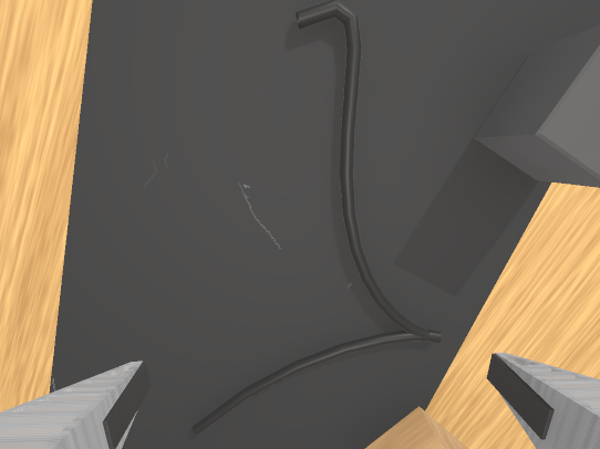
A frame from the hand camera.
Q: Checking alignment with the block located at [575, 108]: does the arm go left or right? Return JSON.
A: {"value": "right"}
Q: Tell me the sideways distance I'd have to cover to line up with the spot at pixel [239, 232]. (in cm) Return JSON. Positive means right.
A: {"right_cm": -3.2}
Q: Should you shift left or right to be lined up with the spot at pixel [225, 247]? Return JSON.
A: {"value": "left"}
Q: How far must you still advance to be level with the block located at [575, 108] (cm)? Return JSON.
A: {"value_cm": 3.5}
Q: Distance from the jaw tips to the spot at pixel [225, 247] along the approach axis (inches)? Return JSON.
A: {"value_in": 2.8}
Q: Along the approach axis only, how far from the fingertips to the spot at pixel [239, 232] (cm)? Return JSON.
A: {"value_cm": 7.1}
